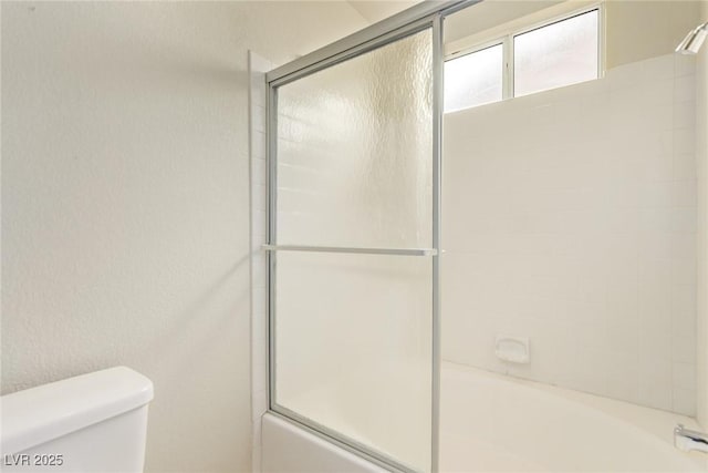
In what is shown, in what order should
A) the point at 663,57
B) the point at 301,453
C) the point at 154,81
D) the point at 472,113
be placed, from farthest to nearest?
the point at 472,113 > the point at 663,57 > the point at 301,453 > the point at 154,81

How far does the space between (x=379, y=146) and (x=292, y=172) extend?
0.38 meters

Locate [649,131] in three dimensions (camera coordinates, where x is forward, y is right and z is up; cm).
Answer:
(157, 136, 48)

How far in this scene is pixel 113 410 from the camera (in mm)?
742

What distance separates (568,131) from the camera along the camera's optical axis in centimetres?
177

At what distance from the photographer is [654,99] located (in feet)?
5.12

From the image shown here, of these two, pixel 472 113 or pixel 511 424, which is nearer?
pixel 511 424

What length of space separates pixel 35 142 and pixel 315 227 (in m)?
0.84

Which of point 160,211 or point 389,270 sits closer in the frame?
point 160,211

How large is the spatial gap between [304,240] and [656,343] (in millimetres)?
1655

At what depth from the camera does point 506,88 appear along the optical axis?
2.04 metres

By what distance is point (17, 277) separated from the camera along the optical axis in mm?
790

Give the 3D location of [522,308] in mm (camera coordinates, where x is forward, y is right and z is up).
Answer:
(1919, 947, -403)

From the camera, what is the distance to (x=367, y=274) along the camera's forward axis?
1.39 metres

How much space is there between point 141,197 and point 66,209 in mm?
176

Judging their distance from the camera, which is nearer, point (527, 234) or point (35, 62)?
point (35, 62)

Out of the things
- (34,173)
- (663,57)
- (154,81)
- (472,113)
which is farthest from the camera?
(472,113)

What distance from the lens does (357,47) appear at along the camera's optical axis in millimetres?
1160

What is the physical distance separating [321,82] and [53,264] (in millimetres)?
1043

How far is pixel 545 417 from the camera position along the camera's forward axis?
168 cm

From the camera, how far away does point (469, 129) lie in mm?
2109

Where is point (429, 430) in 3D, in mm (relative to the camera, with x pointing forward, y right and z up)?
(1021, 226, -578)

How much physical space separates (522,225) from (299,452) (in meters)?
1.58
